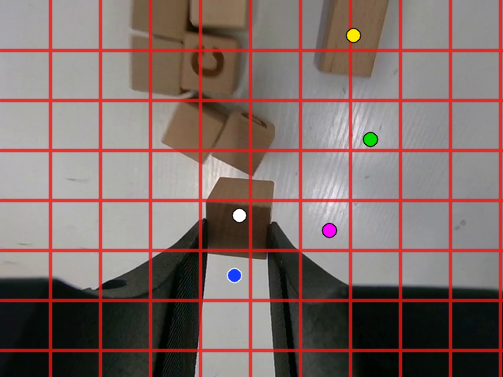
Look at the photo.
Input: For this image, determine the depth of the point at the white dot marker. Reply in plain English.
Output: The distance from the camera to the point at the white dot marker is 13.8 cm.
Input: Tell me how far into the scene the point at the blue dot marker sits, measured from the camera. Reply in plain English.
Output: The point at the blue dot marker is at a depth of 8.3 cm.
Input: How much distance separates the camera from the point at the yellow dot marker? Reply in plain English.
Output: The estimated depth of the point at the yellow dot marker from the camera is 17.3 cm.
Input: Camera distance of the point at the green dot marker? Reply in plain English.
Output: Seen from the camera, the point at the green dot marker lies at a depth of 21.0 cm.
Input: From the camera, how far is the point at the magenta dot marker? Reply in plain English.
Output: The range from the camera to the point at the magenta dot marker is 24.1 cm.
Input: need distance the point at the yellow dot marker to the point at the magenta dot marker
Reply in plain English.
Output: The distance of the point at the yellow dot marker from the point at the magenta dot marker is about 13.7 cm.
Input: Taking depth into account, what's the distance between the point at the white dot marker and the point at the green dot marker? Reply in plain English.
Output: Taking depth into account, the point at the white dot marker and the point at the green dot marker are 12.3 cm apart.
